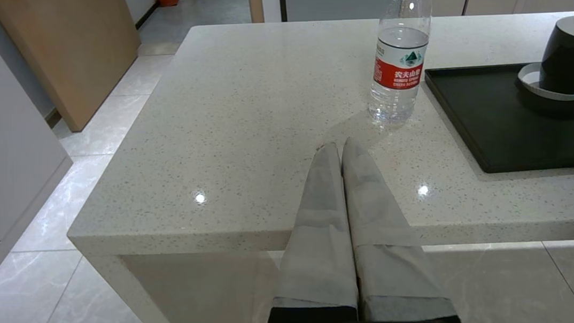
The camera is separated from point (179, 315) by 0.552 metres.
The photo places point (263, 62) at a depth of 0.668 metres.
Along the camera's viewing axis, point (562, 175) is 0.389 metres out.
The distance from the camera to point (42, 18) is 1.950 metres.
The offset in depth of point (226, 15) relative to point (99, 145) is 1.662 metres.
